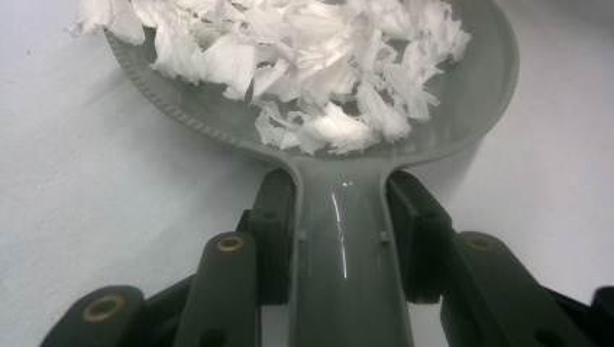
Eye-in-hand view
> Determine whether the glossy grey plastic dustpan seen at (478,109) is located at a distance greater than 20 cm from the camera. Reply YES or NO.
NO
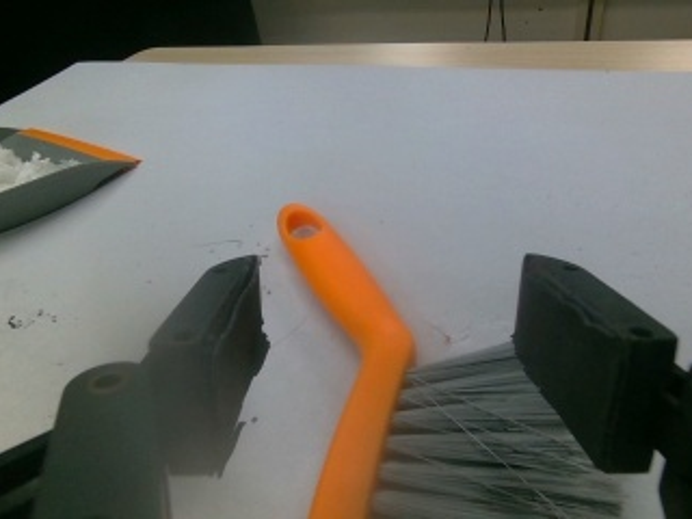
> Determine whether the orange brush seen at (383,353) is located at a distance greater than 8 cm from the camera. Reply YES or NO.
YES
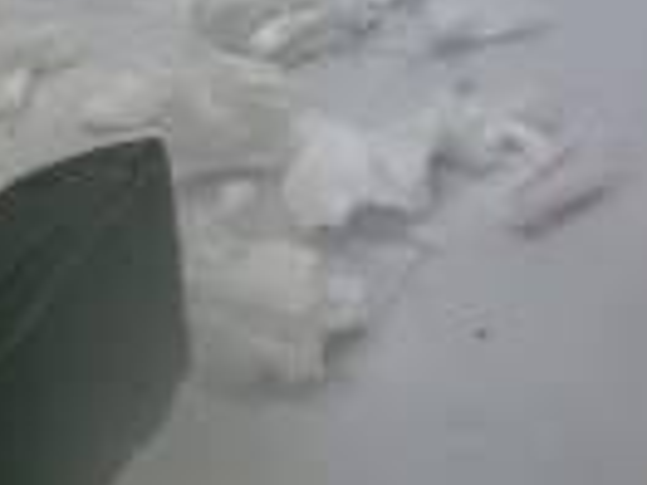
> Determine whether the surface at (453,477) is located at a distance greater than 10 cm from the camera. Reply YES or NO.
YES
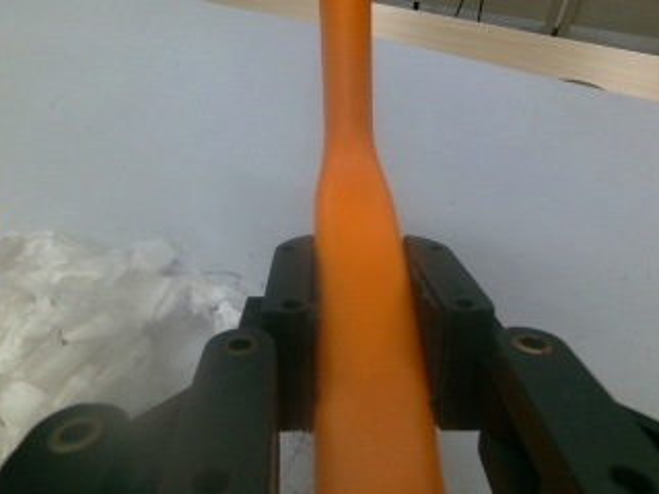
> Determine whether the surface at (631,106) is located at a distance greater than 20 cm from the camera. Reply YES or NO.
YES
